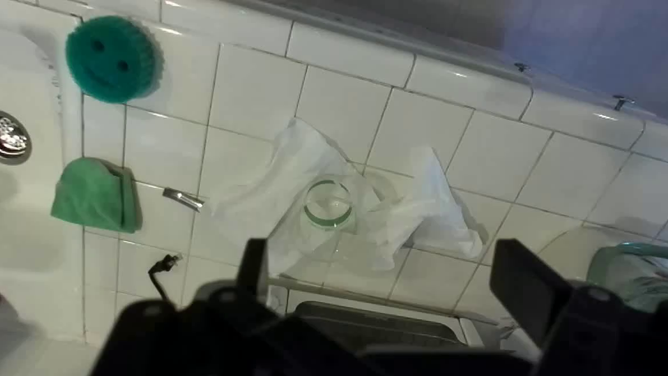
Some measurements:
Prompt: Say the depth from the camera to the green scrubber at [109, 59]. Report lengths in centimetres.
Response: approx. 50.2 centimetres

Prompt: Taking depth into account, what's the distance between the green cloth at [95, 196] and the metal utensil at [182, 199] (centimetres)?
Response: approx. 12.1 centimetres

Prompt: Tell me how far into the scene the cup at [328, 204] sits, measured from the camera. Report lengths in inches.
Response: approx. 24.3 inches

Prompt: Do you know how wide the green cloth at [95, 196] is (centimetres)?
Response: approx. 12.1 centimetres

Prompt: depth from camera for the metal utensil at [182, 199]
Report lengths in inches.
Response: approx. 24.7 inches

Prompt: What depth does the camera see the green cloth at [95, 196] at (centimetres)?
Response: approx. 60.8 centimetres

